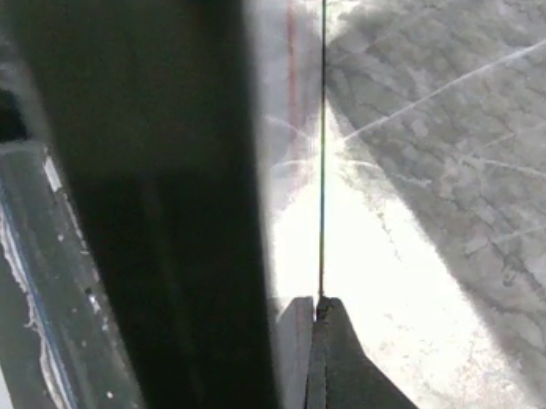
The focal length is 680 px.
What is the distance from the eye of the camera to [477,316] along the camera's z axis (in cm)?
27.6

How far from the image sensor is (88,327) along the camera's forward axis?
44.0 centimetres

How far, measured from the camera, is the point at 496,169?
28.3 centimetres

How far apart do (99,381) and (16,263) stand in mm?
126

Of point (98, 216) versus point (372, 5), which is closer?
point (98, 216)

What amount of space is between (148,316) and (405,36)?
0.970 feet

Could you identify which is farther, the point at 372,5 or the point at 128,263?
the point at 372,5

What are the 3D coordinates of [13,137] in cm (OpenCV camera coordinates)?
(-4.7, -1.2, 12.8)

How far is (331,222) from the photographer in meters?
0.333

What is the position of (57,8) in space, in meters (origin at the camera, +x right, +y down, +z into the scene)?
(-0.013, -0.012, 0.042)

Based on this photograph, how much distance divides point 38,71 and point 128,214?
0.011m

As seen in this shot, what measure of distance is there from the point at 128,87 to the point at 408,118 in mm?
282

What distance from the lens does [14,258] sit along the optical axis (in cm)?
50.3

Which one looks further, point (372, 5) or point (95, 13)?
point (372, 5)

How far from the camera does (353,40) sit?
13.51 inches

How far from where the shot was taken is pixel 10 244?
51.1 cm

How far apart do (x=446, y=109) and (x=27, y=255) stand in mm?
324

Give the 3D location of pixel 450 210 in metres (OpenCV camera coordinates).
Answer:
(0.078, 0.002, 0.293)

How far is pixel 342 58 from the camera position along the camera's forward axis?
34.6cm

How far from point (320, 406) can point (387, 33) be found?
0.892 feet

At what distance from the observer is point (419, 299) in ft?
0.968
